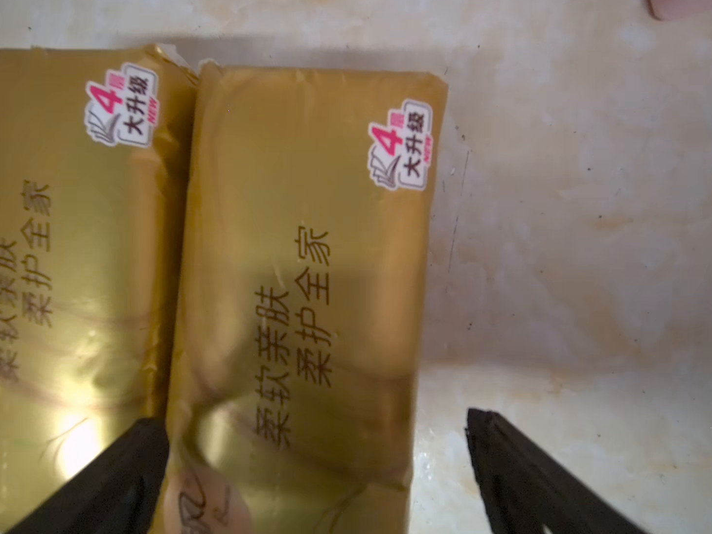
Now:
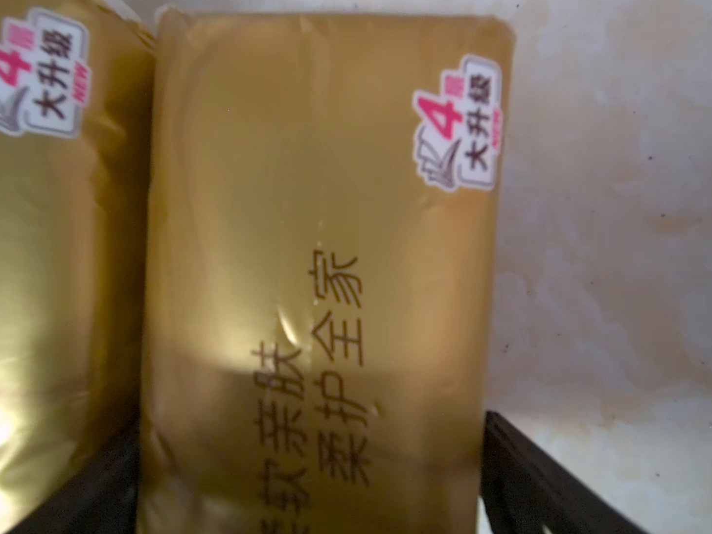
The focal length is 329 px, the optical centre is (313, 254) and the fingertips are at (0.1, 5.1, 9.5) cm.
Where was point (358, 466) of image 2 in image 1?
[324, 373]
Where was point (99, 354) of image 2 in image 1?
[159, 296]
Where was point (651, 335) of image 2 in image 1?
[591, 316]
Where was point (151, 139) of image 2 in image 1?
[191, 149]
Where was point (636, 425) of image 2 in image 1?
[580, 393]
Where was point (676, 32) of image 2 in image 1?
[608, 68]
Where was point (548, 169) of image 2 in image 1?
[504, 177]
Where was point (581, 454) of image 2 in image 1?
[534, 417]
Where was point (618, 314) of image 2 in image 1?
[563, 299]
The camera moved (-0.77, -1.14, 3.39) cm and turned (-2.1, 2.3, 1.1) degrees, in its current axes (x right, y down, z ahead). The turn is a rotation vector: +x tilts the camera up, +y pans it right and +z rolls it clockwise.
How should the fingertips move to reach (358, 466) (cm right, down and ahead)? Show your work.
Match in image 1: (324, 373)
Lens distortion: small
With the camera's turn undone = (324, 373) rotated by (2.1, -2.3, -1.1) degrees = (313, 359)
Disparity in y = 359 - 466 = -107 px
Pixels from centre = 359 - 254 = 105 px
Depth = (focal length * move down - pixels from centre * move ahead) / disparity = (329 * (-1.14) - 105 * 3.39) / (-107) = (-375.06 - 355.95) / (-107) = -731.01 / (-107) = 6.8 cm
Right of the camera: about 0.9 cm
Down from the camera: about 4.1 cm
From the fingertips = (right, down, depth) - fingertips = (0.9, 4.1, 6.8) - (0.1, 5.1, 9.5) = (0.8, -1.0, -2.7) cm
Between the fingers? no
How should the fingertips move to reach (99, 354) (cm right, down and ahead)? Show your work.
Match in image 1: (159, 296)
Lens distortion: small
With the camera's turn undone = (159, 296) rotated by (2.1, -2.3, -1.1) degrees = (144, 288)
Disparity in y = 288 - 354 = -66 px
Pixels from centre = 288 - 254 = 34 px
Depth = (focal length * move down - pixels from centre * move ahead) / disparity = (329 * (-1.14) - 34 * 3.39) / (-66) = (-375.06 - 115.26) / (-66) = -490.32 / (-66) = 7.4 cm
Right of the camera: about -4.8 cm
Down from the camera: about 2.1 cm
From the fingertips = (right, down, depth) - fingertips = (-4.8, 2.1, 7.4) - (0.1, 5.1, 9.5) = (-4.9, -3.0, -2.1) cm
Between the fingers? no
